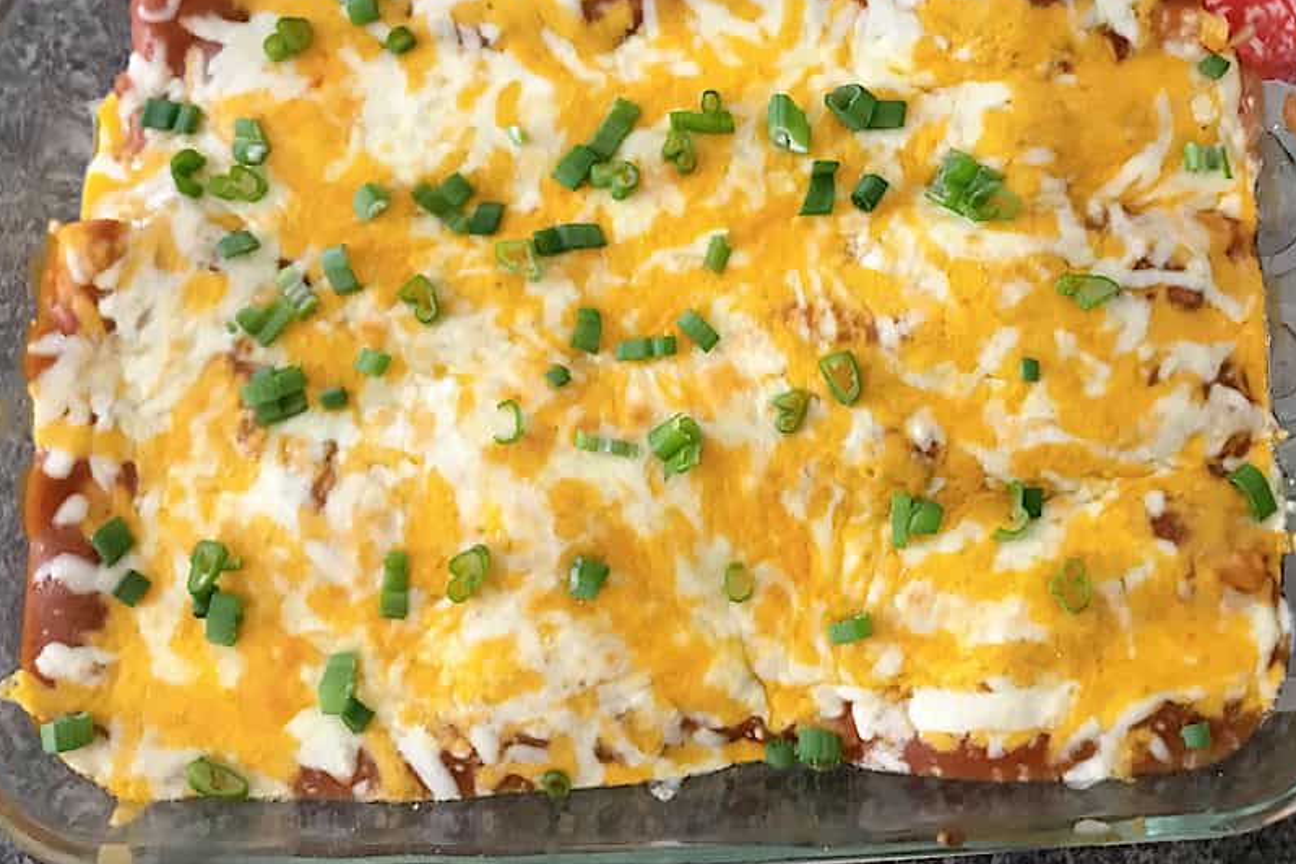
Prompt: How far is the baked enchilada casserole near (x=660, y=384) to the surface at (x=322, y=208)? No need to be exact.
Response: 0.09 m.

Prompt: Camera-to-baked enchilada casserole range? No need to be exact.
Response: 0.53 m.

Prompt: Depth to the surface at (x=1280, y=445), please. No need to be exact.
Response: 0.55 m.

